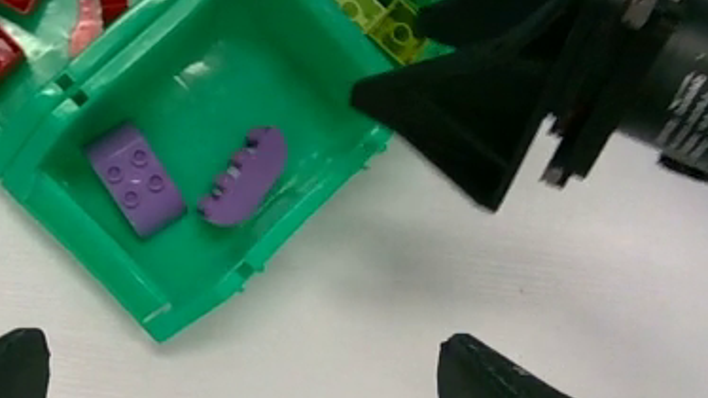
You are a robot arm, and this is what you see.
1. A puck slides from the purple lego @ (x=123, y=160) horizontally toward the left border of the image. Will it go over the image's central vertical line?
No.
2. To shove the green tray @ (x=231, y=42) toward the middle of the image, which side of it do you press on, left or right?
Left.
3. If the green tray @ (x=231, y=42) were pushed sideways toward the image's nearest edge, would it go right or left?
Left.
